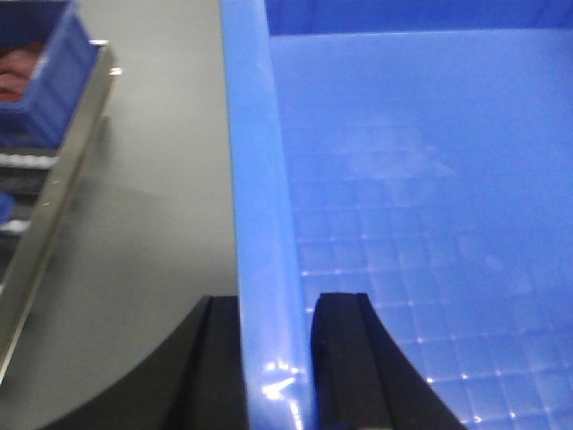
| Distance (the blue bin at (413,179), the point at (49,330)) (mm) | 988 |
| camera depth of the blue bin at (413,179) (mm) | 295 |
| the point at (393,64) depth value (mm) | 350 |
| farther one between the point at (308,54) and the point at (49,330) | point at (49,330) |
| camera range to the point at (526,214) (mm) | 291 |
